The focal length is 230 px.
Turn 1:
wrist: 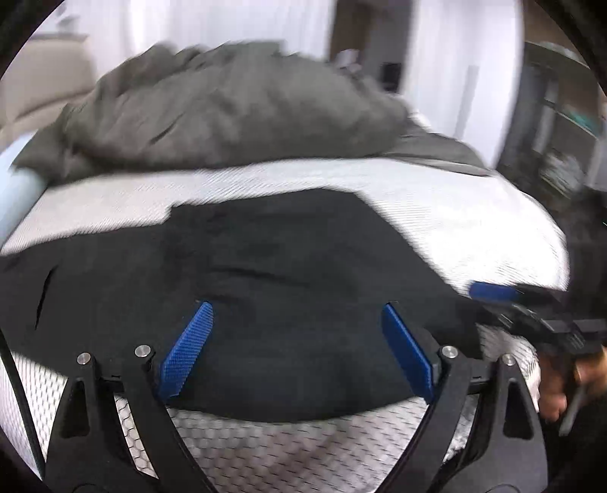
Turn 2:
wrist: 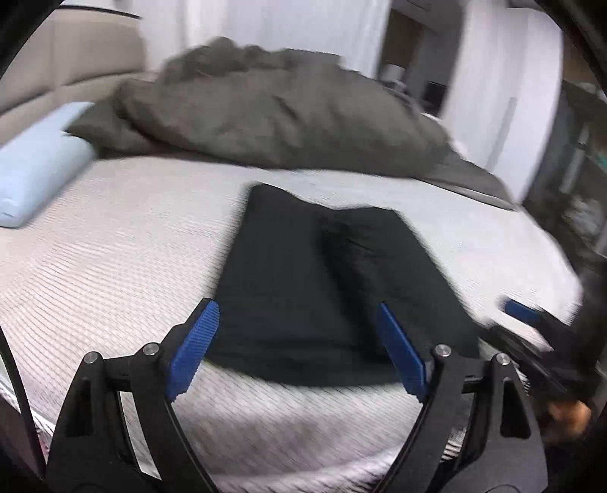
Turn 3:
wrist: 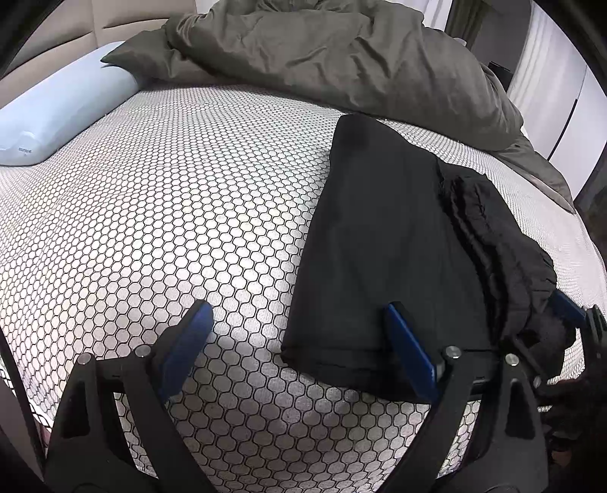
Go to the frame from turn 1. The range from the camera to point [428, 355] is 7.1 cm.
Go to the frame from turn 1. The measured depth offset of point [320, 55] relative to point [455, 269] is 97.6 cm.
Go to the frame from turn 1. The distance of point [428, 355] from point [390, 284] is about 19.9 cm.
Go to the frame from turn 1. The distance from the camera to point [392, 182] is 54.4 cm.
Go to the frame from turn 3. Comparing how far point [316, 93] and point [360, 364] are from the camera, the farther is point [316, 93].
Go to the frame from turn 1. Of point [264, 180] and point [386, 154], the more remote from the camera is point [386, 154].
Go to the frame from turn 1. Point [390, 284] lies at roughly 26.1 cm from the camera.
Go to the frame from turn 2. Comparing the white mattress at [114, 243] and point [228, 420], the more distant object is the white mattress at [114, 243].
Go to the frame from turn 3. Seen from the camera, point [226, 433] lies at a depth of 10.5 cm.
